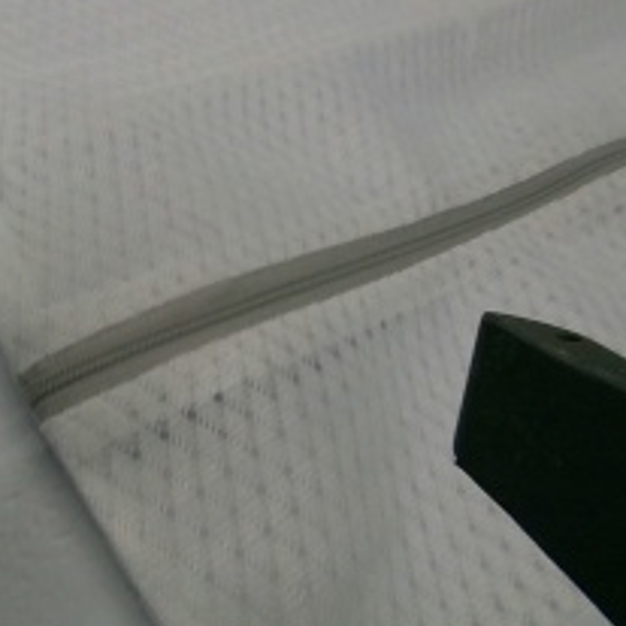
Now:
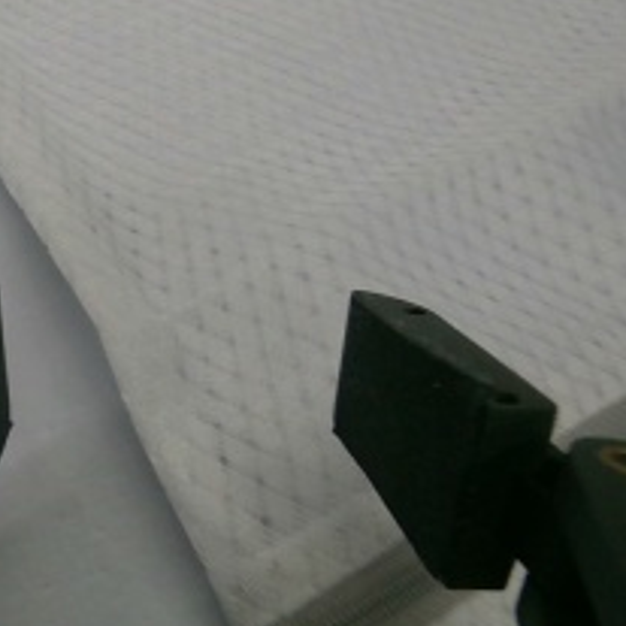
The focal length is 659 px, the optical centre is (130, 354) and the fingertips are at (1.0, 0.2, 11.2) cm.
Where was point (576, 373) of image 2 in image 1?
[307, 224]
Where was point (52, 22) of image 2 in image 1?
out of view
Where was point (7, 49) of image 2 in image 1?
out of view
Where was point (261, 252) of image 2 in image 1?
[81, 119]
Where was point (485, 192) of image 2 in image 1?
[269, 97]
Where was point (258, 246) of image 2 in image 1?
[80, 115]
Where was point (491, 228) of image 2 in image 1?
[269, 122]
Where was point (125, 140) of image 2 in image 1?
out of view
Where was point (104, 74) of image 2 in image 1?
out of view
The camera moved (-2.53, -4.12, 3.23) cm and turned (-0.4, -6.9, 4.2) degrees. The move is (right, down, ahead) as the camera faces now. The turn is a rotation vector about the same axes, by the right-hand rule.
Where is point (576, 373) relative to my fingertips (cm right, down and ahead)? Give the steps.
Match in image 1: (307, 224)
Lens distortion: small
With the camera's turn undone = (307, 224) rotated by (0.4, 6.9, -4.2) degrees = (385, 198)
Parallax in x = 385 - 576 = -191 px
Pixels from centre = 385 - 130 = 255 px
Depth = (focal length * move right - pixels from centre * move ahead) / parallax = (659 * (-2.53) - 255 * 3.23) / (-191) = (-1667.27 - 823.65) / (-191) = -2490.92 / (-191) = 13.0 cm
Right of the camera = (x - centre x) * depth / focal length = (576 - 130) * 13.0 / 659 = 8.8 cm
Down from the camera = (y - centre y) * depth / focal length = (373 - 354) * 13.0 / 659 = 0.4 cm
From the fingertips = (right, down, depth) - fingertips = (8.8, 0.4, 13.0) - (1.0, 0.2, 11.2) = (7.8, 0.2, 1.8) cm
Between the fingers? no
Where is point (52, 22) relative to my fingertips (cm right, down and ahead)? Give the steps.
Match in image 1: out of view, so can't triangulate
Estimated depth ~ 20.0 cm
Right of the camera = (x - centre x) * depth / focal length = (52 - 130) * 20.0 / 659 = -2.4 cm
Down from the camera = (y - centre y) * depth / focal length = (22 - 354) * 20.0 / 659 = -10.1 cm
From the fingertips = (right, down, depth) - fingertips = (-2.4, -10.1, 20.0) - (1.0, 0.2, 11.2) = (-3.4, -10.3, 8.8) cm
Between the fingers? no
